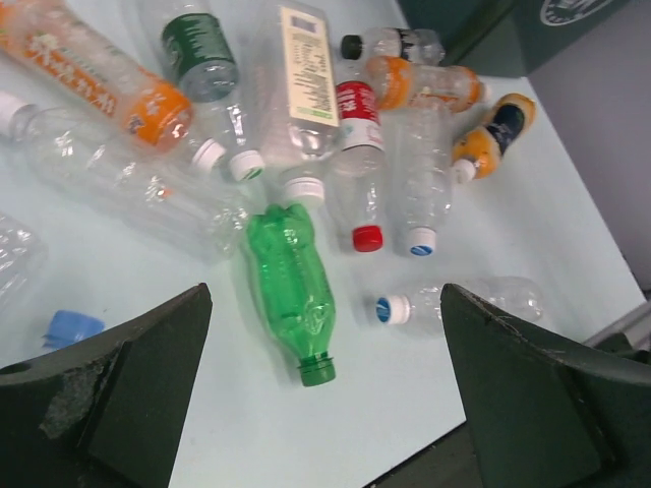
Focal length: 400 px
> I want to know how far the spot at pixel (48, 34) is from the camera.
roughly 30 centimetres
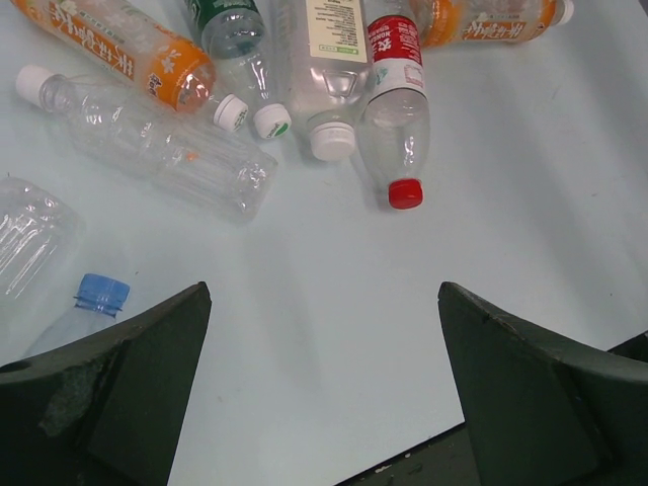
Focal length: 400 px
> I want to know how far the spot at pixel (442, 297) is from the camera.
roughly 14 centimetres
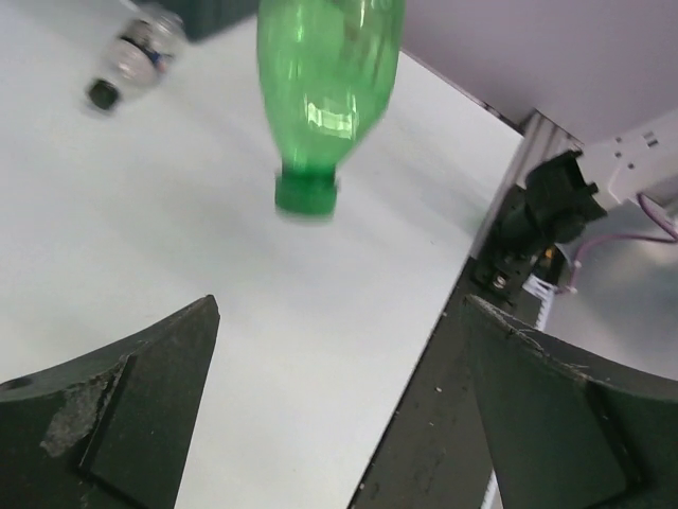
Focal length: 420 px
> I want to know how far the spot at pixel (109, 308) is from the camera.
roughly 39 centimetres
